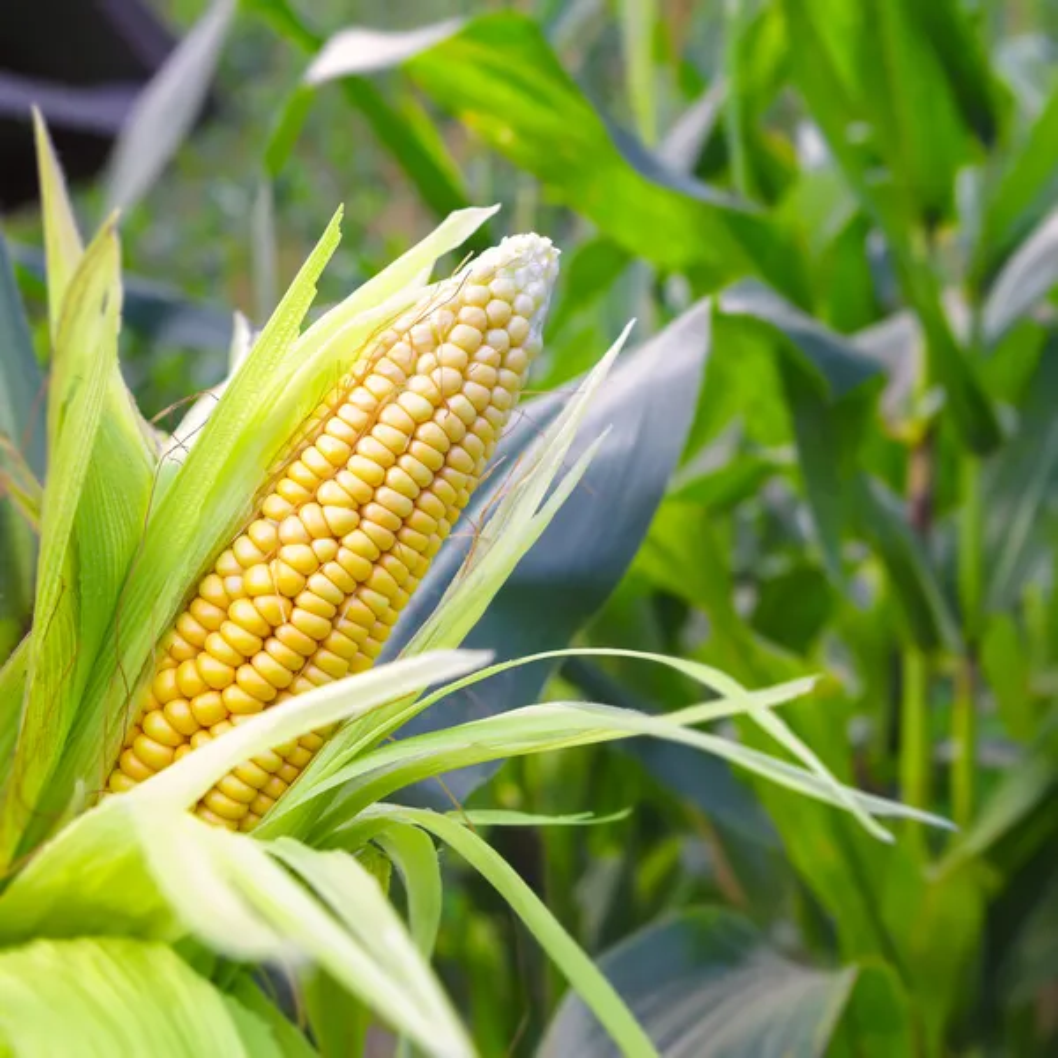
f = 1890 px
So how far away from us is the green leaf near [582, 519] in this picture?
~56.3 cm

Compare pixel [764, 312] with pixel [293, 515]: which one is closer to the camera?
Pixel [293, 515]

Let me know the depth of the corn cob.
~45.6 cm

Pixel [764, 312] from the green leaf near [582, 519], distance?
~14.8 cm

